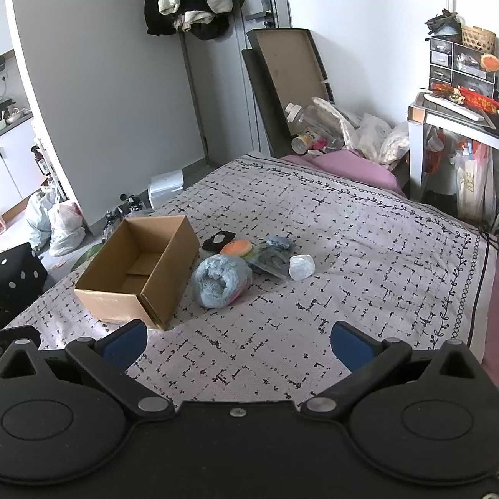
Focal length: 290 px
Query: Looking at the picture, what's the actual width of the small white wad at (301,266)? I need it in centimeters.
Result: 4.4 centimeters
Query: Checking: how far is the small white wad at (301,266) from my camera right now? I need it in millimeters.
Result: 463 millimeters
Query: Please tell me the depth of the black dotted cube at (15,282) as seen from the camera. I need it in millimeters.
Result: 1025 millimeters
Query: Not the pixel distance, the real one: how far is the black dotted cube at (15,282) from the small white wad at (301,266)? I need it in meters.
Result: 1.270 meters
